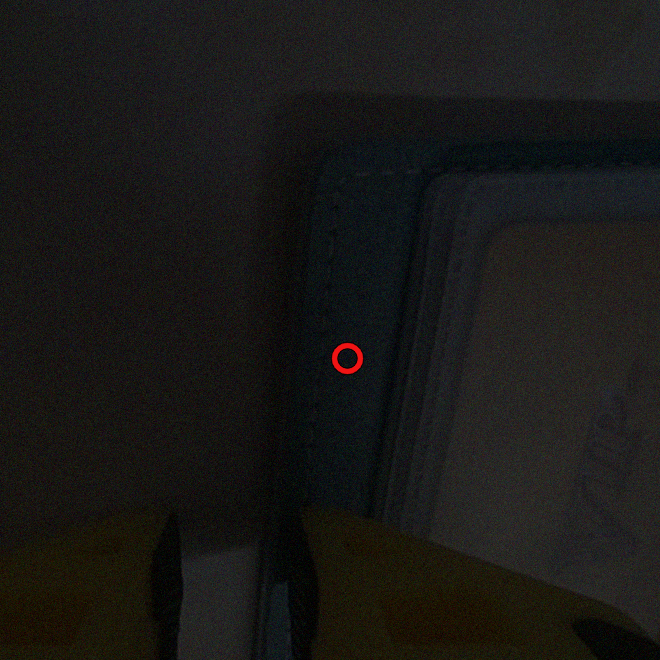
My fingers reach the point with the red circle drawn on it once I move 1.3 centimetres to the right, 2.6 centimetres up and 0.3 centimetres forward.
